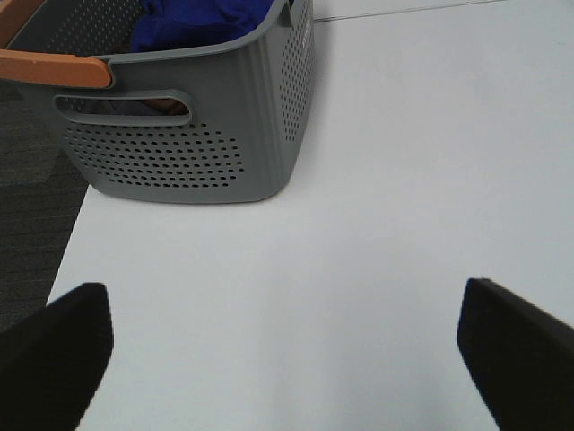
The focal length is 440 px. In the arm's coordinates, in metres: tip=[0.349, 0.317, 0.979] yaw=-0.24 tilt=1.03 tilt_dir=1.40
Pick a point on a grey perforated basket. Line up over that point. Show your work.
Grey perforated basket: pixel (180, 135)
Going straight down, the gripper lands: below the picture
Gap right in the picture ≈ -0.106 m
Gap up in the picture ≈ 0.230 m
Picture right, in the arm's axes = (cos(yaw), sin(yaw)) = (cos(-0.24), sin(-0.24)) = (0.971, -0.238)
Picture up, in the arm's axes = (-sin(yaw), cos(yaw)) = (0.238, 0.971)
Move = gap right × picture right + gap up × picture up = -0.106 × (0.971, -0.238) + 0.230 × (0.238, 0.971) = (-0.048, 0.249) m
Target = tip + move = (0.349, 0.317) + (-0.048, 0.249) = (0.301, 0.566) m
Distance to move = √((-0.048)² + 0.249²) = 0.254 m
Lined up to begin with (within 0.02 m)? 0.254 ≥ 0.02, so no
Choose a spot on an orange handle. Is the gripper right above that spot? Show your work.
Orange handle: pixel (54, 67)
Going straight down, the gripper lands: below the picture
Gap right in the picture ≈ -0.182 m
Gap up in the picture ≈ 0.233 m
Picture right, in the arm's axes = (cos(yaw), sin(yaw)) = (cos(-0.24), sin(-0.24)) = (0.971, -0.238)
Picture up, in the arm's axes = (-sin(yaw), cos(yaw)) = (0.238, 0.971)
Move = gap right × picture right + gap up × picture up = -0.182 × (0.971, -0.238) + 0.233 × (0.238, 0.971) = (-0.121, 0.270) m
Target = tip + move = (0.349, 0.317) + (-0.121, 0.270) = (0.228, 0.587) m
Distance to move = √((-0.121)² + 0.270²) = 0.296 m
Lined up (within 0.02 m)? 0.296 ≥ 0.02, so no
